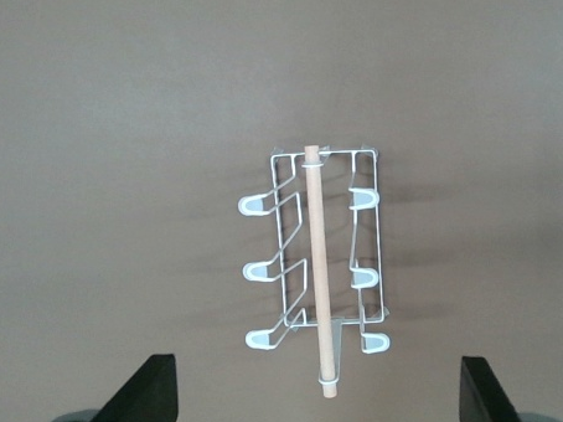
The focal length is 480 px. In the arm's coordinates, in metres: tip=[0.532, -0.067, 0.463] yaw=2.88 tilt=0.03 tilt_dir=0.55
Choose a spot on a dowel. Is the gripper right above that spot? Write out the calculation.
Dowel: at (310, 152)
Going straight down, the gripper lands at: (348, 213)
Gap right in the image ~ -0.028 m
Gap up in the image ~ 0.079 m
Image right, in the arm's axes = (cos(yaw), sin(yaw)) = (cos(2.88), sin(2.88)) = (-0.966, 0.259)
Image up, in the arm's axes = (-sin(yaw), cos(yaw)) = (-0.259, -0.966)
Move = gap right * image right + gap up * image up = -0.028 * (-0.966, 0.259) + 0.079 * (-0.259, -0.966) = (0.007, -0.084) m
Goal = tip + move = (0.532, -0.067) + (0.007, -0.084) = (0.539, -0.151) m
Length of the move = sqrt(0.007**2 + (-0.084)**2) = 0.084 m
Lined up (within 0.02 m)? 0.084 >= 0.02, so no
